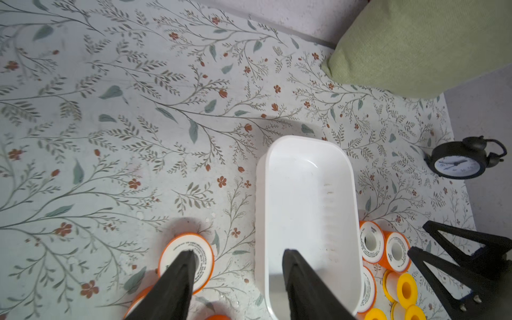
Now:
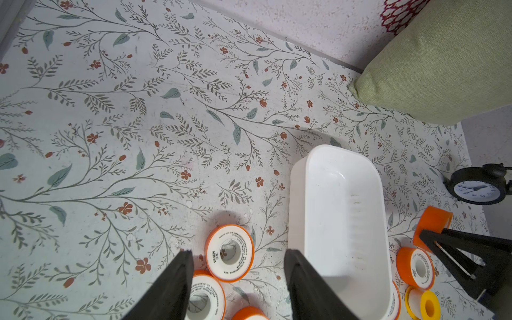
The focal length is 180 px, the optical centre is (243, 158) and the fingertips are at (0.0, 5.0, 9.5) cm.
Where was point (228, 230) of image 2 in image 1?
[184, 240]
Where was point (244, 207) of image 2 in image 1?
[205, 211]
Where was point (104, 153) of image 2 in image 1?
[31, 170]
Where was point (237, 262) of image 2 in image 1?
[196, 272]
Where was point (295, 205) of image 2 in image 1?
[259, 203]
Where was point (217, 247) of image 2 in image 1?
[171, 260]
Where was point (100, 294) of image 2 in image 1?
out of view
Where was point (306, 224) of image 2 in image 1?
[267, 225]
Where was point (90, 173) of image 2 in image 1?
[16, 195]
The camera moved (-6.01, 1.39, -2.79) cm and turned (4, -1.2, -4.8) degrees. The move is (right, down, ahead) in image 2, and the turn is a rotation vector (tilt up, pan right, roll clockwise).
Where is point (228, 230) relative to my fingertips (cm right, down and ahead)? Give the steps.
Same point in image 1: (184, 240)
Lens distortion: small
Without the rotation = (184, 240) rotated by (-4, 1.2, 4.8) degrees = (179, 250)
Shift in x = 179 − 228 = -49 px
Pixels from centre = 179 − 243 = -64 px
Depth = (focal length × move right − pixels from centre × move ahead) / shift = (180 × (-6.01) − (-64) × (-2.79)) / (-49) = (-1081.8 − 178.56) / (-49) = -1260.36 / (-49) = 25.7 cm
Right of the camera ≈ -2.2 cm
Down from the camera ≈ 9.6 cm
Offset = (right, down, depth) − fingertips = (-2.2, 9.6, 25.7) − (0.0, 5.0, 9.5) = (-2.2, 4.6, 16.2) cm
Between the fingers? no
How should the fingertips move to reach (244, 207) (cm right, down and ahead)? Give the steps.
Same point in image 1: (205, 211)
Lens distortion: small
Without the rotation = (205, 211) rotated by (-4, 1.2, 4.8) degrees = (203, 221)
Shift in x = 203 − 244 = -41 px
Pixels from centre = 203 − 243 = -40 px
Depth = (focal length × move right − pixels from centre × move ahead) / shift = (180 × (-6.01) − (-40) × (-2.79)) / (-41) = (-1081.8 − 111.6) / (-41) = -1193.4 / (-41) = 29.1 cm
Right of the camera ≈ 0.1 cm
Down from the camera ≈ 7.4 cm
Offset = (right, down, depth) − fingertips = (0.1, 7.4, 29.1) − (0.0, 5.0, 9.5) = (0.1, 2.4, 19.6) cm
Between the fingers? no
